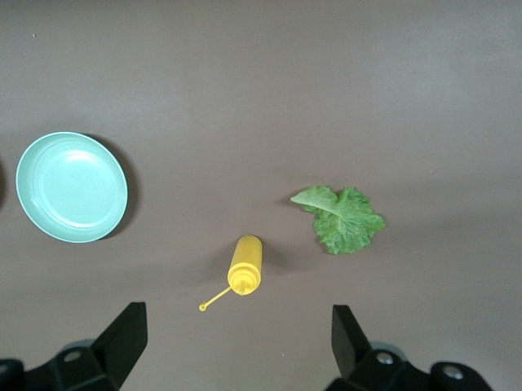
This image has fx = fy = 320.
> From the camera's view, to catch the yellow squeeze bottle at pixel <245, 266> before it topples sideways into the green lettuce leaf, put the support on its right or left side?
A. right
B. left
A.
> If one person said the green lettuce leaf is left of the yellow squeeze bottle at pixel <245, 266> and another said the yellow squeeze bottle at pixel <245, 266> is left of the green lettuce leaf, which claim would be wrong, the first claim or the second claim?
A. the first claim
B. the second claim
A.
